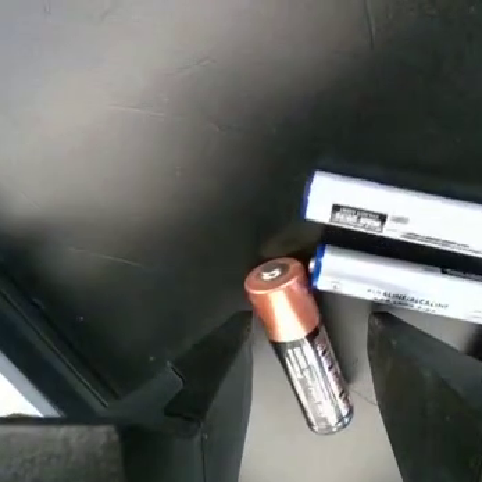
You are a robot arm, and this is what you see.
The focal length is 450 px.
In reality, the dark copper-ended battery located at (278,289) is 1.2 centimeters wide.
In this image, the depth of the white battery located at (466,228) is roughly 9.5 centimeters.
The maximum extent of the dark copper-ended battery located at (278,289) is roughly 4.8 centimeters.
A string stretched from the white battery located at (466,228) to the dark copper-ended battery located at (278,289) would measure 4.2 centimeters.
